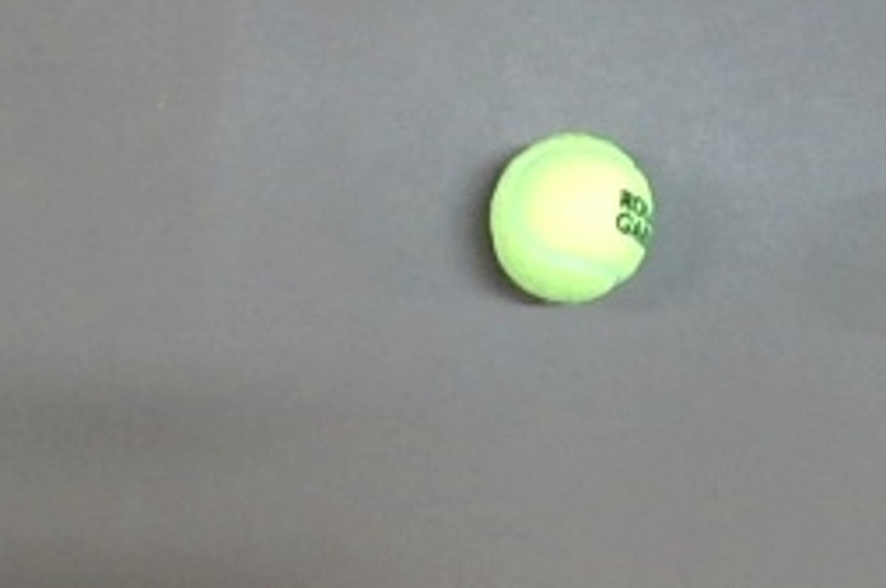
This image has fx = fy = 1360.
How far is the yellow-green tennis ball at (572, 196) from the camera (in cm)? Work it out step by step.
Physical size ≈ 6.8 cm
Opposite edges: (572, 134), (572, 302)
Size in the image = 302 - 134 = 168 px
Distance from the camera = focal length · physical size / size in the image = 1360 · 6.8 / 168 = 55.0 cm
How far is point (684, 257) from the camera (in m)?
0.60
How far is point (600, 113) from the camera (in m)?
0.59
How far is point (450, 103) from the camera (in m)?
0.59
